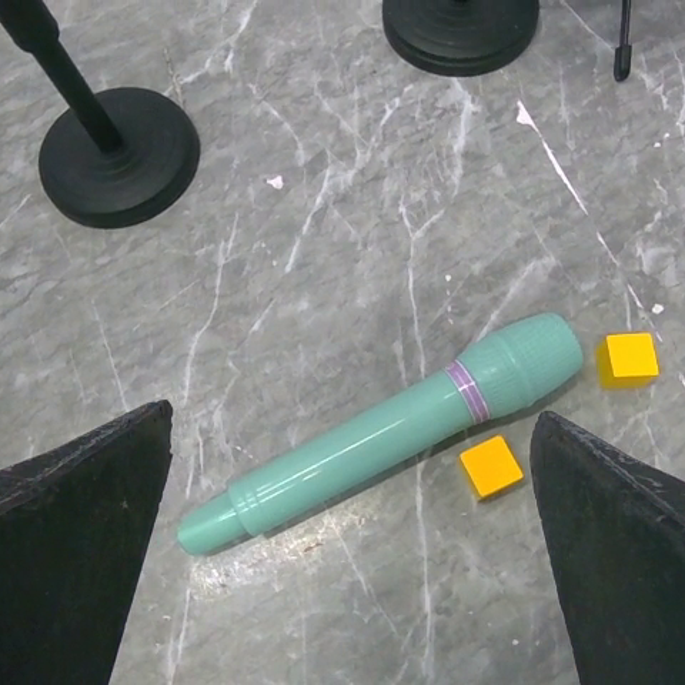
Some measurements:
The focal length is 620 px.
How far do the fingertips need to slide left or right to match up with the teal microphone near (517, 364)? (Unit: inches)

Right by 3.1 in

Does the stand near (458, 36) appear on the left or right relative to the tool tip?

Right

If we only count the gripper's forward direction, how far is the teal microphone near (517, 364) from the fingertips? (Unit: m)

0.116 m

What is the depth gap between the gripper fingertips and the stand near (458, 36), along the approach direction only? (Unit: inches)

14.4 in

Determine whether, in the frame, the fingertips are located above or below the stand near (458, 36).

Below

